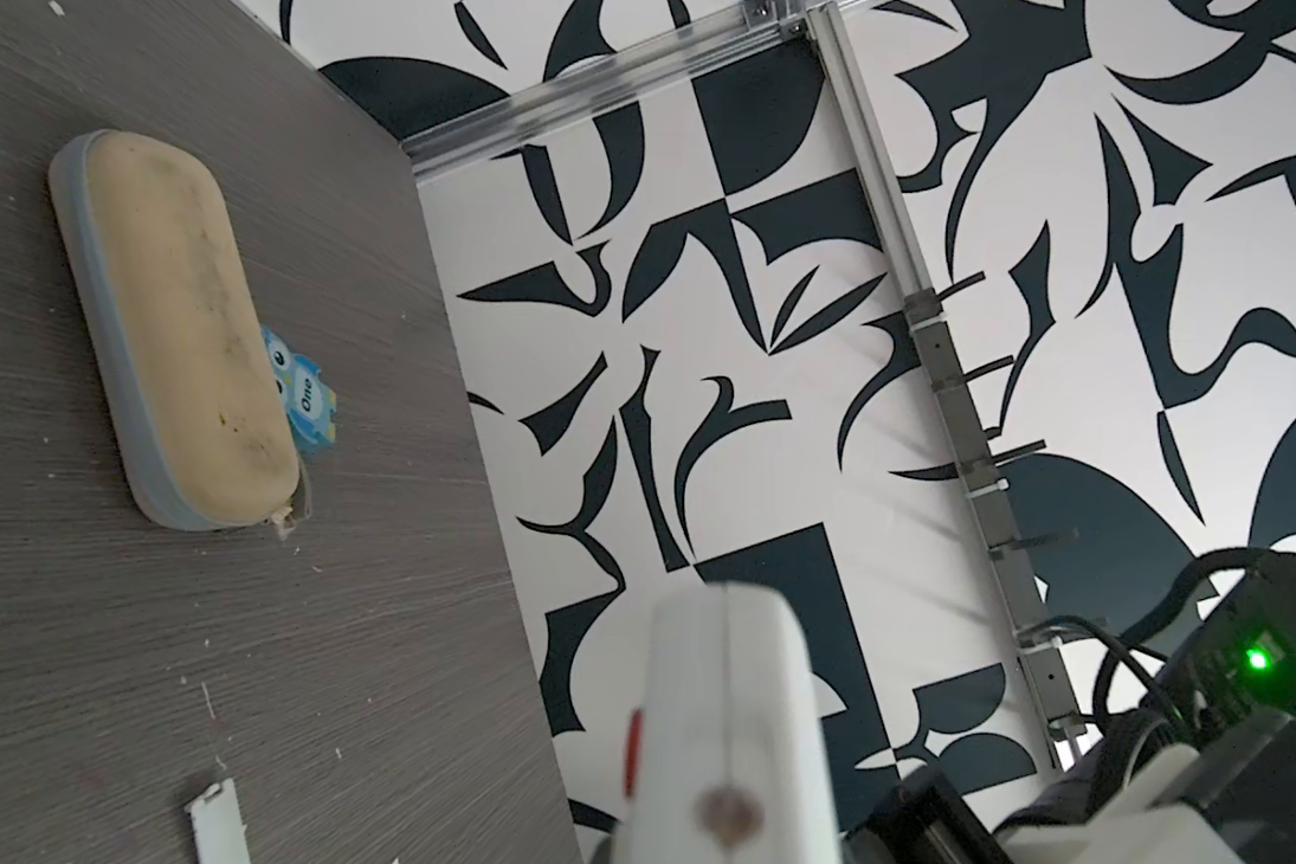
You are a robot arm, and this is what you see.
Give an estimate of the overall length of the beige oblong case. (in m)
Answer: approx. 0.175 metres
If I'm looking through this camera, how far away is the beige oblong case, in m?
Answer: approx. 0.357 metres
